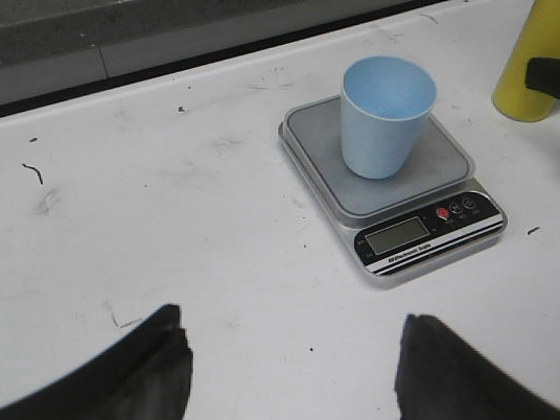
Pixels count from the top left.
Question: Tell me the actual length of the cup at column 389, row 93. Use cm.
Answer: I'd guess 9.9 centimeters.

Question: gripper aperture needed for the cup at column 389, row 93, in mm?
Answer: I'd put it at 68 millimeters.

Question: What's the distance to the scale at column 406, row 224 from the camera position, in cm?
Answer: It's 44.7 centimeters away.

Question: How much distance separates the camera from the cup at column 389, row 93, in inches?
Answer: Looks like 17.5 inches.

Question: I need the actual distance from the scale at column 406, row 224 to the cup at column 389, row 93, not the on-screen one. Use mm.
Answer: They're about 114 millimeters apart.

